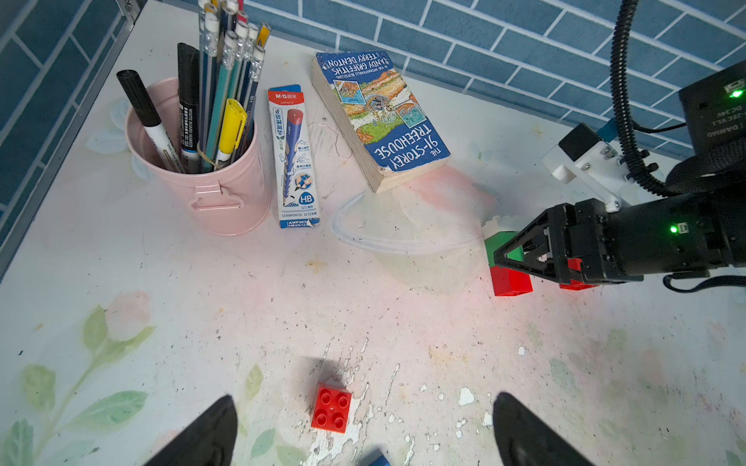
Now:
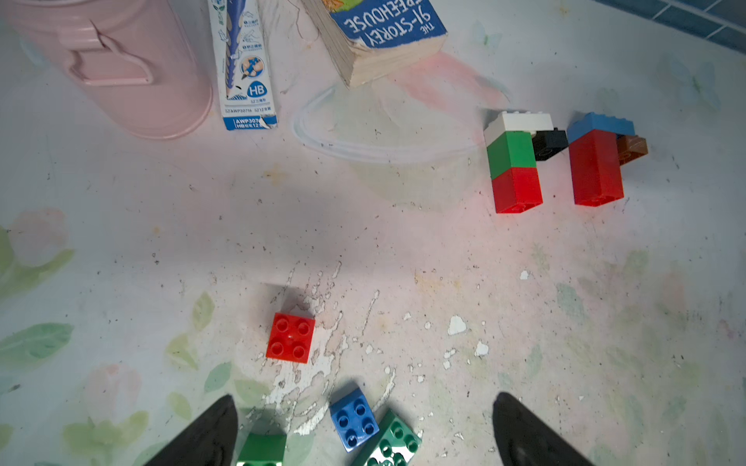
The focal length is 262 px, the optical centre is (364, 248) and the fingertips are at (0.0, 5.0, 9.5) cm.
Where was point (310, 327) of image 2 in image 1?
[348, 400]
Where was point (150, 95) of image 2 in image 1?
[234, 212]
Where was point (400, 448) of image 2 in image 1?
out of view
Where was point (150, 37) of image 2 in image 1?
[248, 181]
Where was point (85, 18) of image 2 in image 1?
[215, 179]
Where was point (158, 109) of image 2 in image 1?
[236, 219]
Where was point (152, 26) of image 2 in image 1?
[250, 175]
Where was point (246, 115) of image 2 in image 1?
[297, 218]
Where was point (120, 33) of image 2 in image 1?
[232, 183]
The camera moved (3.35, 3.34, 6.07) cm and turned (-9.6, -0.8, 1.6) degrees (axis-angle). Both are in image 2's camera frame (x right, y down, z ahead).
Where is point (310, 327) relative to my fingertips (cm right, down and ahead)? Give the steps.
Match in image 1: (348, 400)
Lens distortion: small
Corrected for the turn = (348, 400) rotated by (9.6, 0.8, -1.6) degrees = (356, 346)
Shift in x = 356 - 310 = 46 px
Pixels from centre = 356 - 364 = -8 px
Depth = (focal length × move right - pixels from centre × move ahead) / shift = (262 × 3.35 - (-8) × 6.07) / 46 = (877.7 - (-48.56)) / 46 = 926.26 / 46 = 20.1 cm
Right of the camera ≈ -4.2 cm
Down from the camera ≈ 5.7 cm
From the fingertips = (right, down, depth) - fingertips = (-4.2, 5.7, 20.1) - (0.0, 5.0, 9.5) = (-4.2, 0.7, 10.6) cm
Would closing now pinch that exact spot? no
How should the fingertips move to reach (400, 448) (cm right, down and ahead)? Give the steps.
Match in image 1: out of view, so can't triangulate
Estimated depth ≈ 22.6 cm
Right of the camera ≈ 3.1 cm
Down from the camera ≈ 16.1 cm
From the fingertips = (right, down, depth) - fingertips = (3.1, 16.1, 22.6) - (0.0, 5.0, 9.5) = (3.1, 11.1, 13.1) cm
Would closing now pinch that exact spot? no
